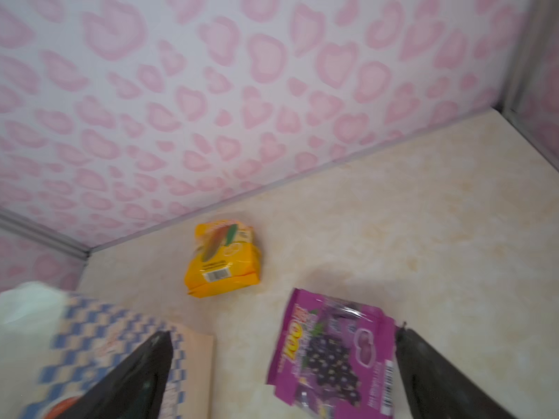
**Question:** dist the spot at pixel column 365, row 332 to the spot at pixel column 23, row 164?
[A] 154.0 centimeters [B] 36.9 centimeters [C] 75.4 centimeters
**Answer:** [C] 75.4 centimeters

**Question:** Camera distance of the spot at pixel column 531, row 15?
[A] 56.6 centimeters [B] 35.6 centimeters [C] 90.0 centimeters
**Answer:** [B] 35.6 centimeters

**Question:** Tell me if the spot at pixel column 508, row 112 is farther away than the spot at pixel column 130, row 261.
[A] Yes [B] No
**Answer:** [B] No

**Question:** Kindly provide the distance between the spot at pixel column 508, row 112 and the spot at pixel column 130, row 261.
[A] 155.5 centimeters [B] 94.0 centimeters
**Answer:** [B] 94.0 centimeters

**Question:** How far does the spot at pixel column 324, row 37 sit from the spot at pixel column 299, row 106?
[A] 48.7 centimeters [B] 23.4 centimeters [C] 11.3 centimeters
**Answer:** [C] 11.3 centimeters

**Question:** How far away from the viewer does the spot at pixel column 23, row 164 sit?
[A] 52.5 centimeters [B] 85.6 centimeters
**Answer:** [A] 52.5 centimeters

